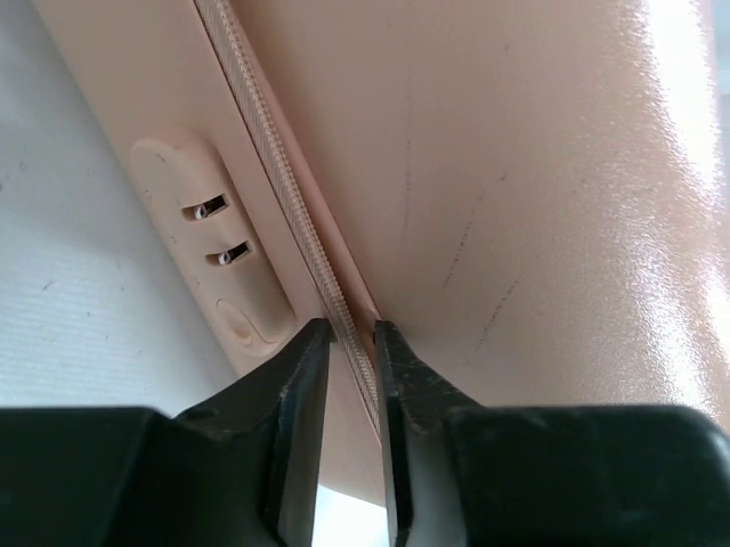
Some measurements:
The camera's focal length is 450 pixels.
How long would a straight line from the zipper track at pixel (274, 171) to the shell at pixel (514, 171) be? Measure in centimeters. Reply in plain English.
Taking depth into account, the zipper track at pixel (274, 171) and the shell at pixel (514, 171) are 6.7 centimetres apart.
How long would a straight line from the spot at (56, 488) to the spot at (500, 163) be? Measure in centimeters. Reply in plain English.
Taking depth into account, the spot at (56, 488) and the spot at (500, 163) are 11.1 centimetres apart.
How long would a straight line from the spot at (39, 132) to the spot at (408, 176) be? Measure in centimeters. Reply in plain English.
Taking depth into account, the spot at (39, 132) and the spot at (408, 176) are 14.5 centimetres apart.
How long would a straight line from the spot at (142, 173) to the spot at (473, 192) be? Measure in centimeters. Reply in plain English.
Taking depth into account, the spot at (142, 173) and the spot at (473, 192) are 10.7 centimetres apart.
Is the zipper track at pixel (274, 171) in front of the spot at (56, 488), as seen from the camera? Reply YES or NO.
NO
Please report the distance between the lens and the shell at pixel (514, 171). Measure in centimeters. Reply in plain English.
The distance between the camera and the shell at pixel (514, 171) comes out to 11.6 centimetres.
depth from camera for the spot at (500, 163)
Measure in centimeters. Reply in plain English.
The range from the camera to the spot at (500, 163) is 11.6 centimetres.
